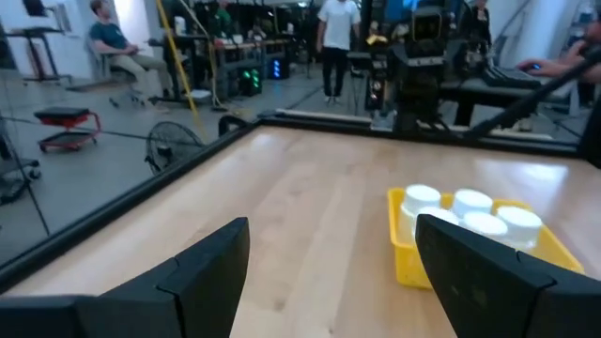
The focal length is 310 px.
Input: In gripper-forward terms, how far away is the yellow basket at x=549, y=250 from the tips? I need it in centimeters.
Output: about 13.8 centimeters
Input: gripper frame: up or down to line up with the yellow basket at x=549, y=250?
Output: down
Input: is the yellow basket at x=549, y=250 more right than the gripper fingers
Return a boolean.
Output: true
